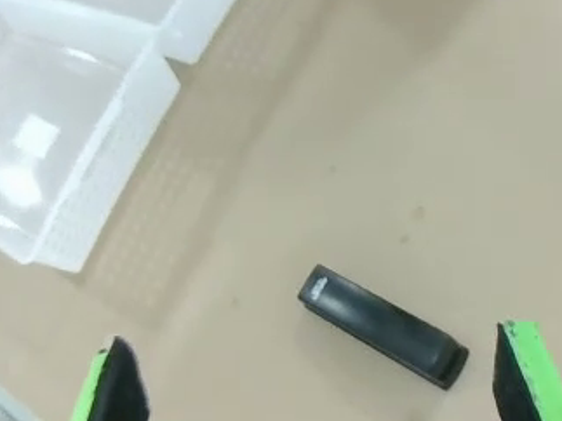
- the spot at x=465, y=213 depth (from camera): 438 millimeters
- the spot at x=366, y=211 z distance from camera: 465 millimeters
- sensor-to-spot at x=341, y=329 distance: 439 millimeters
